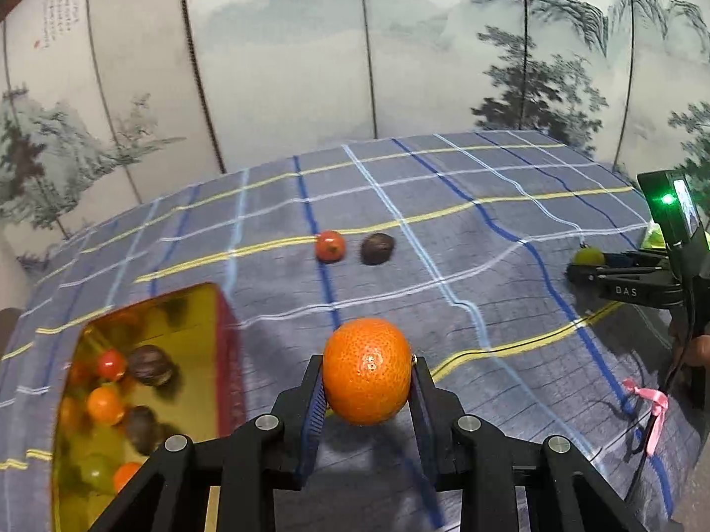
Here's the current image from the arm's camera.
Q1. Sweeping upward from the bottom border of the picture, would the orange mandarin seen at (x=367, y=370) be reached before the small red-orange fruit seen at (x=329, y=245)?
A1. yes

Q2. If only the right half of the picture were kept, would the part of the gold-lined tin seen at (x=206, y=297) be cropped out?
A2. yes

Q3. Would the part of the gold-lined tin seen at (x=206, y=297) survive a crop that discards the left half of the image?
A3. no

